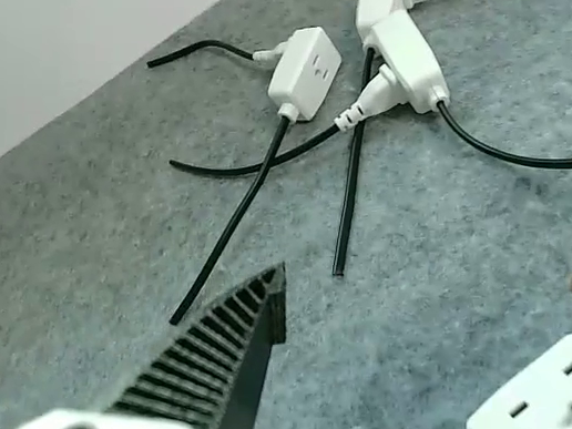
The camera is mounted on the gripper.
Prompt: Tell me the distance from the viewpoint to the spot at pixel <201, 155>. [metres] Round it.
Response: approximately 0.32 m

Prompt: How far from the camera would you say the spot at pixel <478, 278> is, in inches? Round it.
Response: approximately 8 in

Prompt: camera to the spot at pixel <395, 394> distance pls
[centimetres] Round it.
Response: approximately 19 cm

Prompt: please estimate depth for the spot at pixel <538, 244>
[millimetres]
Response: approximately 196 mm

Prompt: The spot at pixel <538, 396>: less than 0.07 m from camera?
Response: no

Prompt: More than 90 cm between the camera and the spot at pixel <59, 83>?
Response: no

